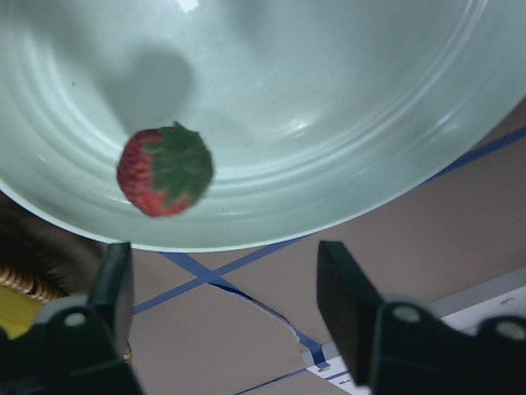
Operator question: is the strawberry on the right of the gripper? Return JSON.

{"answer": false}

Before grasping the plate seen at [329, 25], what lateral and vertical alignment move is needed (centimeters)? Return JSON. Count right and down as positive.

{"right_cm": 3.4, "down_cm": -7.2}

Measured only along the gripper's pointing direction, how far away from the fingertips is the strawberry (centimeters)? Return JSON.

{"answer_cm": 0.9}

